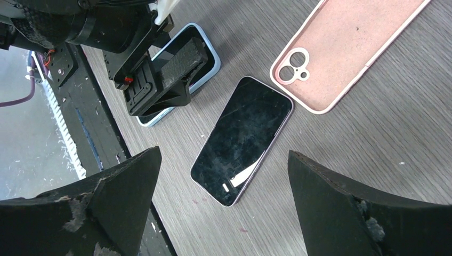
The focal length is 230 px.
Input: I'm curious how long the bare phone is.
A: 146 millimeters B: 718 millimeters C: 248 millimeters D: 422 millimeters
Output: A
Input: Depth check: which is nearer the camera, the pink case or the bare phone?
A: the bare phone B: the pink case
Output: B
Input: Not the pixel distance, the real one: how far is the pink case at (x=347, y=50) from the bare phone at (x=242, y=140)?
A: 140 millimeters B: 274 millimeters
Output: A
